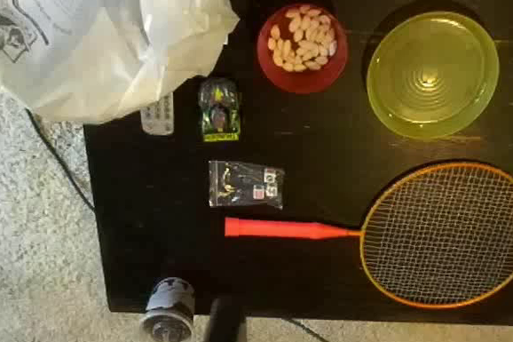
Question: If air were blown at the green plate at pixel column 433, row 74 from the outside inward toward the photo's middle, which way would the green plate at pixel column 433, row 74 be pushed, right or left?
Options: left | right
Answer: left

Question: Which side of centre would the racket appear on in a copy of this photo wrongly mirrored left-to-right twice, left or right?
Options: right | left
Answer: right

Question: Is the claim 'the green plate at pixel column 433, row 74 is not on the right side of the photo' correct?
Options: no | yes
Answer: no

Question: Gust hitting the racket on its centre-facing side: would it move left or right in the photo?
Options: right | left
Answer: right

